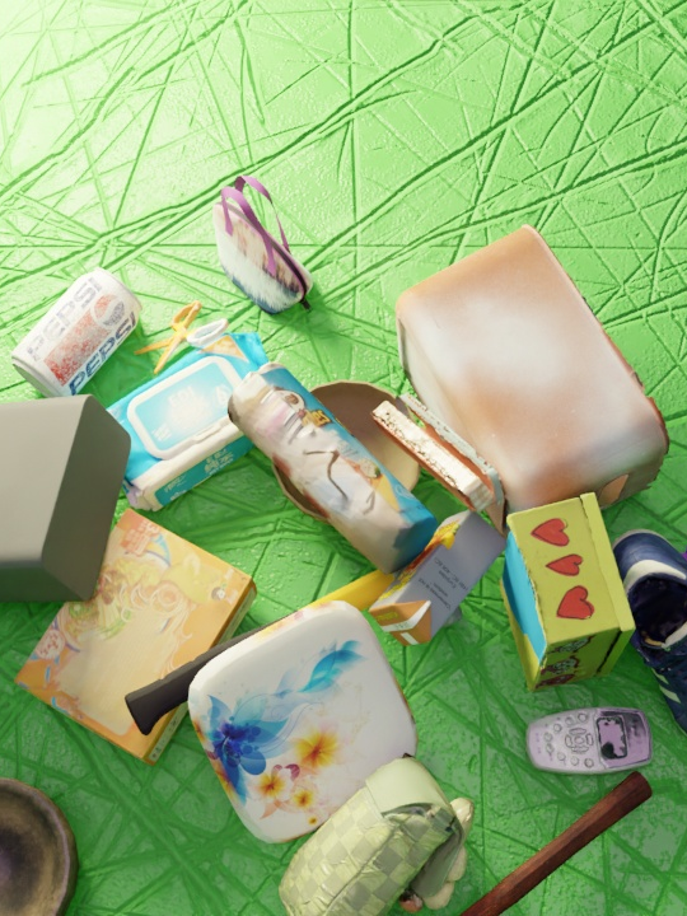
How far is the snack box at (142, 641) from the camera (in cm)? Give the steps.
Edges: (191, 542), (81, 725)
Real size across the line of sight ≈ 20.4 cm
Apparent size = √((191 − 81)² + (725 − 542)²) = 214 px
Focal length ≈ 1170 px
Distance = focal length × real size ÷ apparent size = 1170 × 20.4 ÷ 214 = 111.5 cm
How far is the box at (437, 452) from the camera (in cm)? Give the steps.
Edges: (382, 401), (503, 513)
Real size across the line of sight ≈ 15.2 cm
Apparent size = √((503 − 382)² + (513 − 401)²) = 165 px
Distance = focal length × real size ÷ apparent size = 1170 × 15.2 ÷ 165 = 107.8 cm
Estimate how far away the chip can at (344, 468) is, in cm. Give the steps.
Edges: (241, 382), (414, 558)
Real size across the line of sight ≈ 23.1 cm
Apparent size = √((414 − 241)² + (558 − 382)²) = 247 px
Distance = focal length × real size ÷ apparent size = 1170 × 23.1 ÷ 247 = 109.4 cm
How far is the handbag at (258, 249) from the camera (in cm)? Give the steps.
Edges: (241, 175), (307, 308)
Real size across the line of sight ≈ 15.4 cm
Apparent size = √((307 − 241)² + (308 − 175)²) = 148 px
Distance = focal length × real size ÷ apparent size = 1170 × 15.4 ÷ 148 = 121.7 cm
